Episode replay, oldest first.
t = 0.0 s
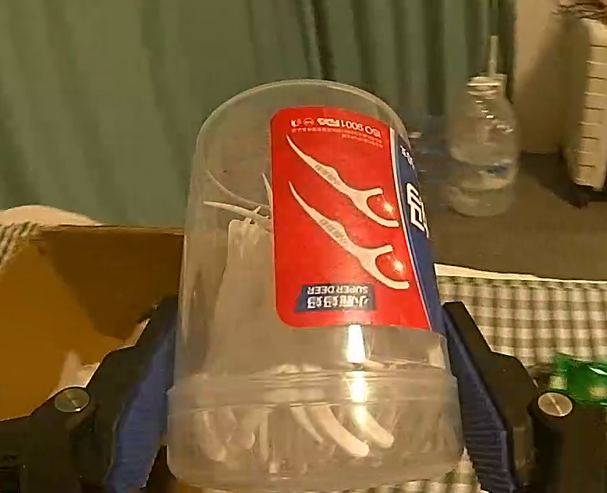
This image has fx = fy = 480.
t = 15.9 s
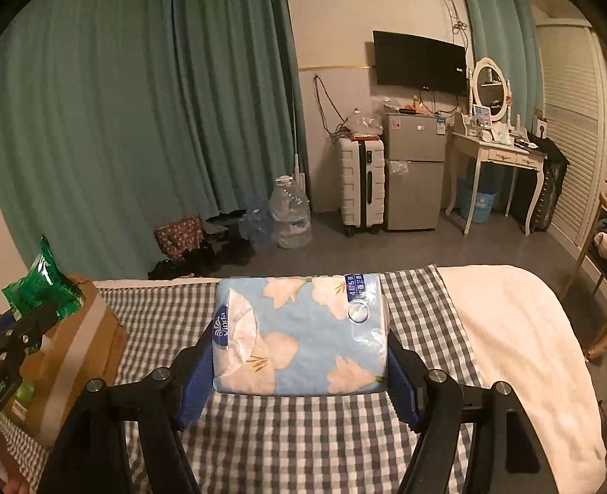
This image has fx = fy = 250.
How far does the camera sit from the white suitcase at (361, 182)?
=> The z-distance from the camera to the white suitcase at (361, 182) is 145.3 cm.
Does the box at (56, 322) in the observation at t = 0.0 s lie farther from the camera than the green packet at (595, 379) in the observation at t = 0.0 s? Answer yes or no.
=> yes
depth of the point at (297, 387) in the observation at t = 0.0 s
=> From the look of it, the point at (297, 387) in the observation at t = 0.0 s is 8.4 cm from the camera.
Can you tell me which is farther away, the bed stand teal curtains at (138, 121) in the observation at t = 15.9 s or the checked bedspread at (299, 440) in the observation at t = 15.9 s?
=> Between the bed stand teal curtains at (138, 121) in the observation at t = 15.9 s and the checked bedspread at (299, 440) in the observation at t = 15.9 s, the more distant from the lens is the bed stand teal curtains.
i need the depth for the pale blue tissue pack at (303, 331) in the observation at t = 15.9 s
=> The distance between the lens and the pale blue tissue pack at (303, 331) in the observation at t = 15.9 s is 8.8 cm.
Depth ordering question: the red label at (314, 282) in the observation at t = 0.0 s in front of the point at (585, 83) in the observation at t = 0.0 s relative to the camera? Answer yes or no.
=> yes
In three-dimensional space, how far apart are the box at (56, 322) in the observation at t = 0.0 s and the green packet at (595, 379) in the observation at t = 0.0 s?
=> In the real scene, the box at (56, 322) in the observation at t = 0.0 s and the green packet at (595, 379) in the observation at t = 0.0 s are separated by 46.8 cm, point to point.
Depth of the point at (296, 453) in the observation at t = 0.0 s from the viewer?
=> The distance from the camera to the point at (296, 453) in the observation at t = 0.0 s is 8.0 cm.
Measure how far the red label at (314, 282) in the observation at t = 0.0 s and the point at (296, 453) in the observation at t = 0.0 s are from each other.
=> Between the red label at (314, 282) in the observation at t = 0.0 s and the point at (296, 453) in the observation at t = 0.0 s, the distance is 3.3 cm.
